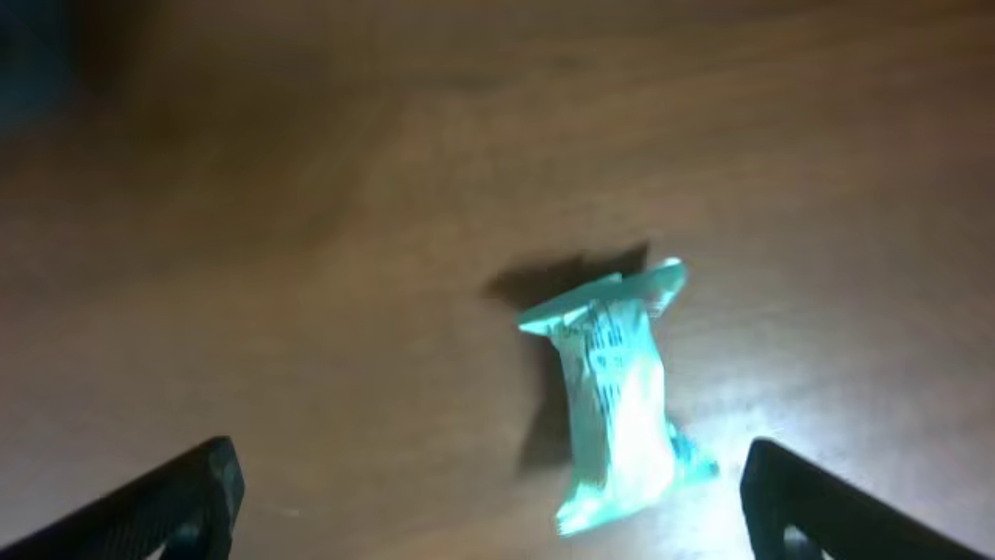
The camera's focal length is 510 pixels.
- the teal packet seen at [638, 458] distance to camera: 21.9 centimetres
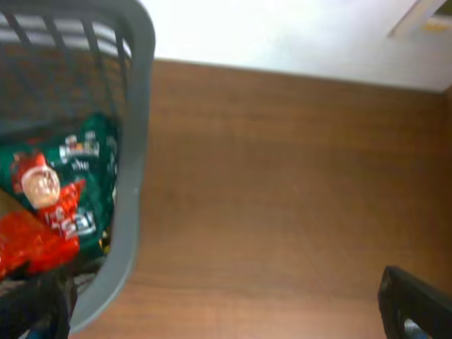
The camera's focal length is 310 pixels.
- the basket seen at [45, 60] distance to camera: 36.1 centimetres
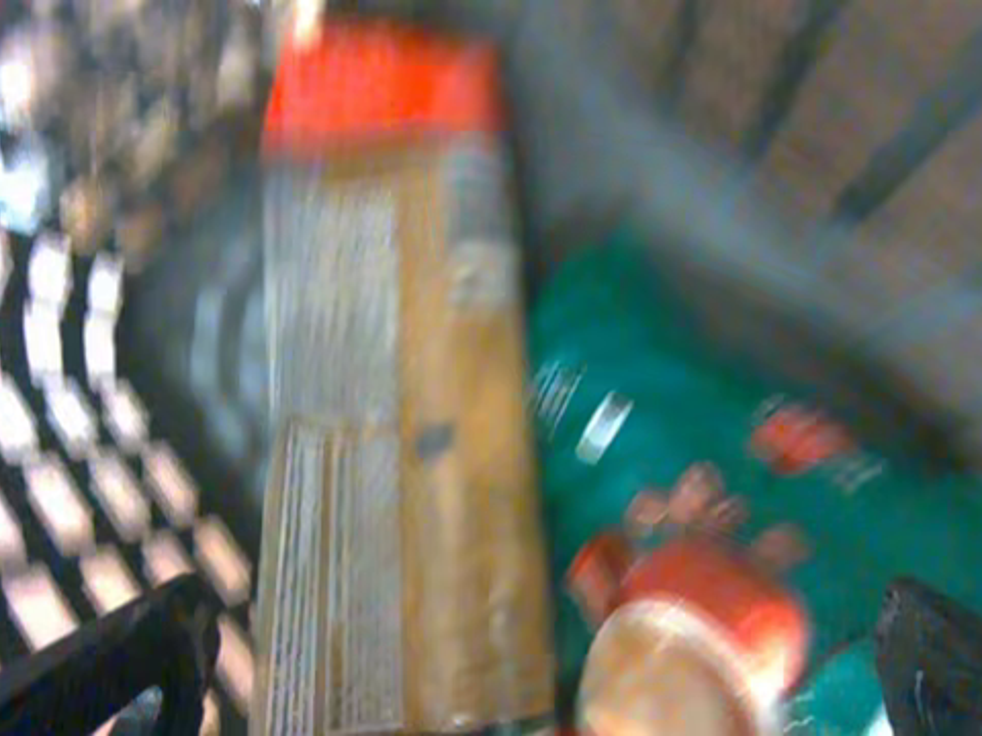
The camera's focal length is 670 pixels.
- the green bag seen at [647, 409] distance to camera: 19.9 centimetres
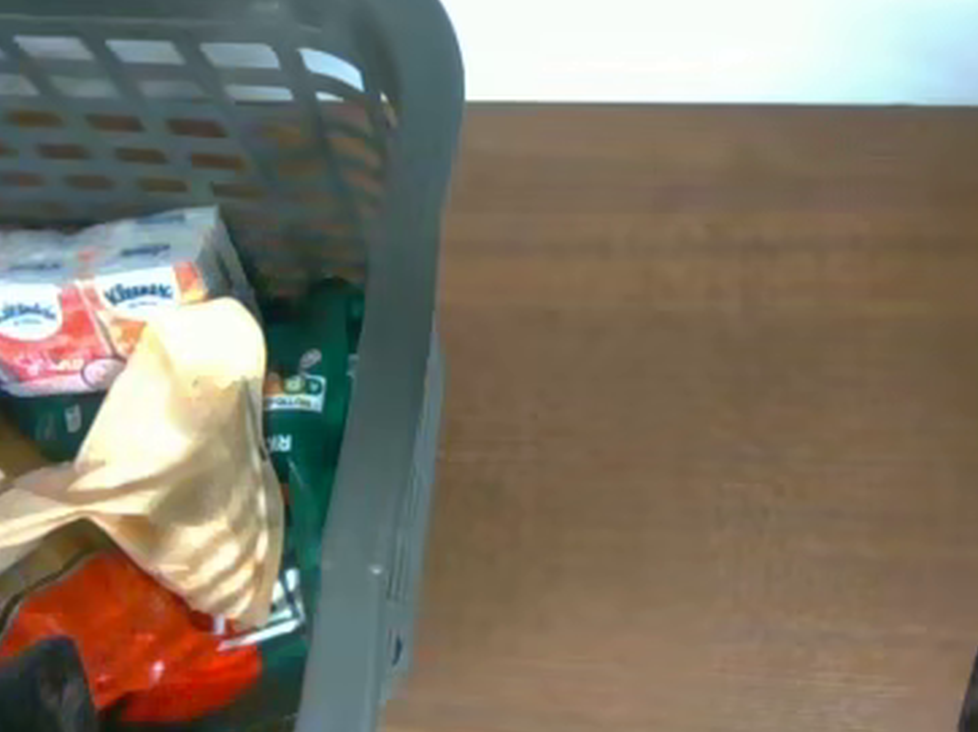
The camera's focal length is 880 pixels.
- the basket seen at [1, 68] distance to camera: 33.6 centimetres
